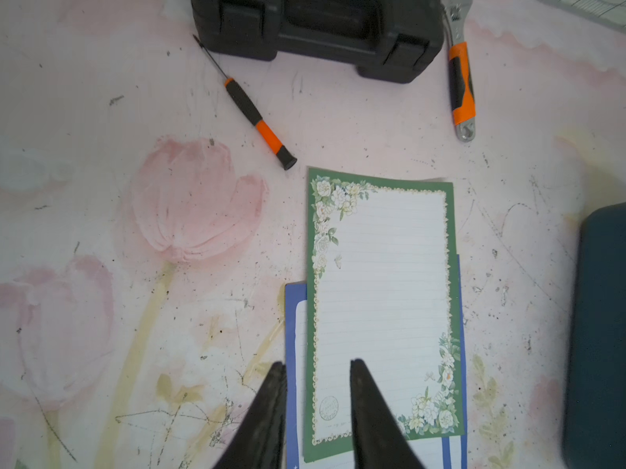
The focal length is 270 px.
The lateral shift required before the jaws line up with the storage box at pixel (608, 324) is 33.0 cm right.
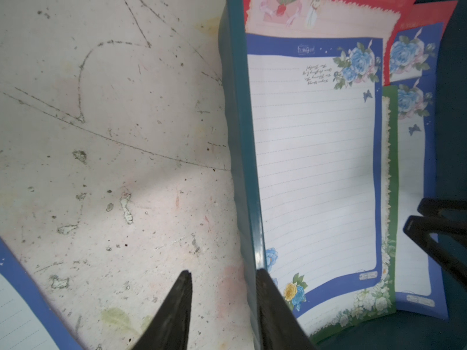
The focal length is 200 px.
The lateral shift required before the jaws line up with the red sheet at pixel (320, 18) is 8.3 cm right.
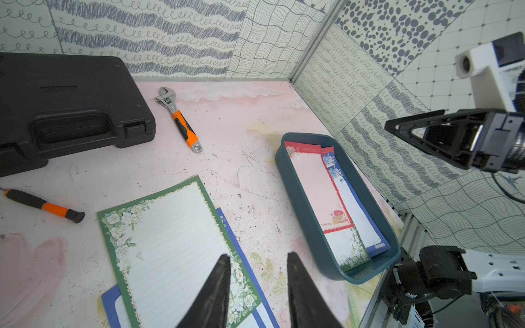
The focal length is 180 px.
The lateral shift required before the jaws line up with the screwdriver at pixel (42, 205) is 30.3 cm left.
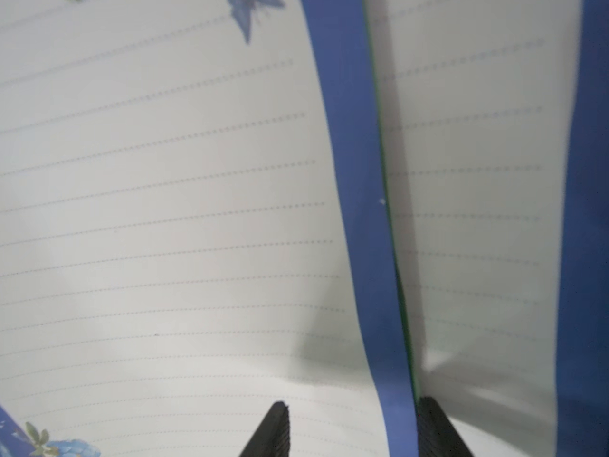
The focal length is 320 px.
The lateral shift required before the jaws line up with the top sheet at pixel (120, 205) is 6.4 cm left.
